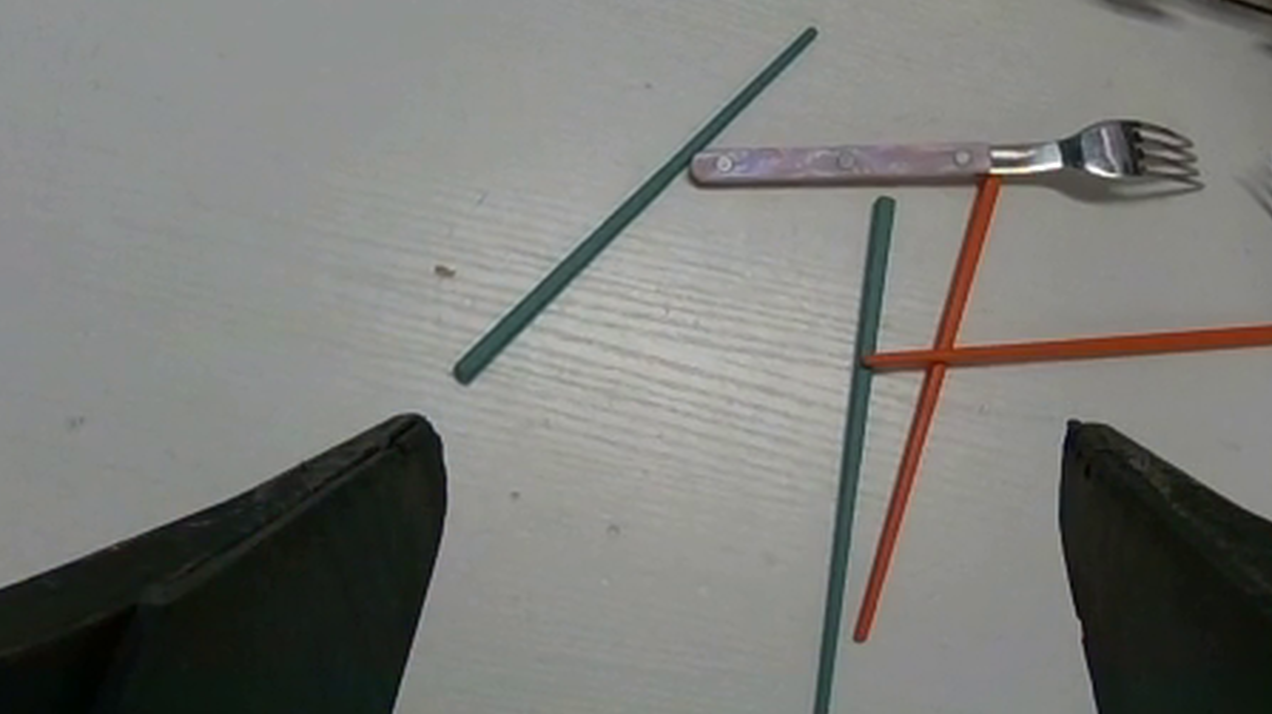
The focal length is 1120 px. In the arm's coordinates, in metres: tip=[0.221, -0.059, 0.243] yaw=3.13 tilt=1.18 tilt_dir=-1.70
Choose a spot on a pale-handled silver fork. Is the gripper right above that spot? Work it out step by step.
Pale-handled silver fork: at (1114, 152)
Going straight down, the gripper lands at: (580, 562)
Offset right in the picture ≈ 0.194 m
Offset up in the picture ≈ 0.160 m
Picture right, in the arm's axes = (cos(yaw), sin(yaw)) = (cos(3.13), sin(3.13)) = (-1.000, 0.012)
Picture up, in the arm's axes = (-sin(yaw), cos(yaw)) = (-0.012, -1.000)
Move = offset right * picture right + offset up * picture up = 0.194 * (-1.000, 0.012) + 0.160 * (-0.012, -1.000) = (-0.196, -0.158) m
New position = tip + move = (0.221, -0.059) + (-0.196, -0.158) = (0.025, -0.217) m
Distance to move = sqrt((-0.196)^2 + (-0.158)^2) = 0.252 m
Lined up (within 0.02 m)? 0.252 >= 0.02, so no
